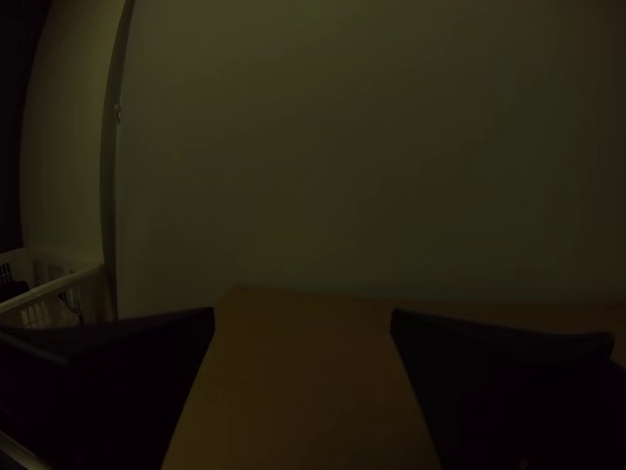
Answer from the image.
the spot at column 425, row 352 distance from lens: 0.081 m
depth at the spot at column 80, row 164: 0.638 m
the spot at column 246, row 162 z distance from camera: 0.588 m
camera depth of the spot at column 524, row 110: 0.494 m
